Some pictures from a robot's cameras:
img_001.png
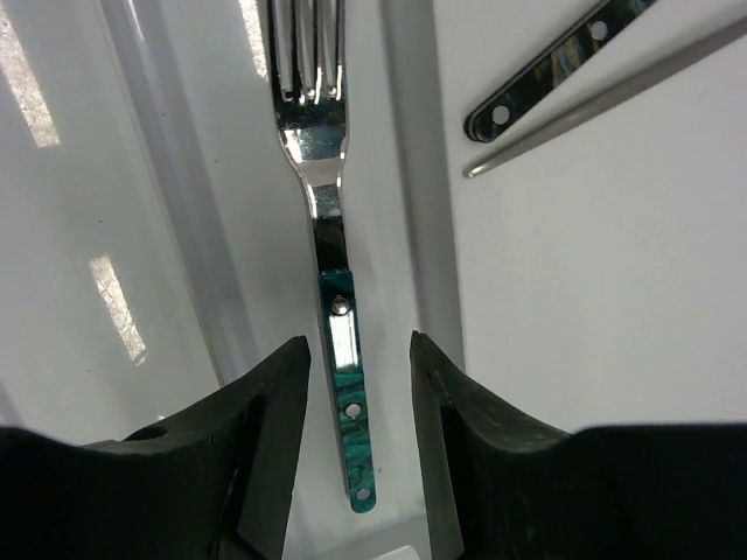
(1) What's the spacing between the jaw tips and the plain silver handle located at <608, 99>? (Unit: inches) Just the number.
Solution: 5.4
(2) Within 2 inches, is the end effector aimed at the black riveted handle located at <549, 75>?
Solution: Nope.
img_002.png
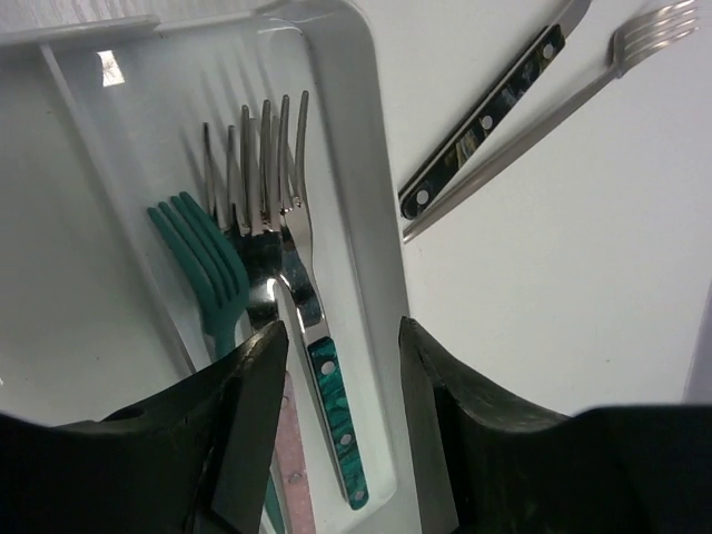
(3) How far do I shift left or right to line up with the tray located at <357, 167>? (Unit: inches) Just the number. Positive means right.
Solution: 0.2
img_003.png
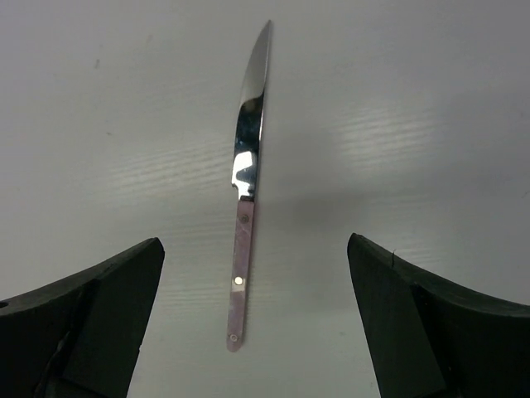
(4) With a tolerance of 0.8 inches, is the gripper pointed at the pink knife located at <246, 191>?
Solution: Nope.
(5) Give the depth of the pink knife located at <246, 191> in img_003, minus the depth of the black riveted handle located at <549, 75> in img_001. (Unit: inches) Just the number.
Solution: 2.5
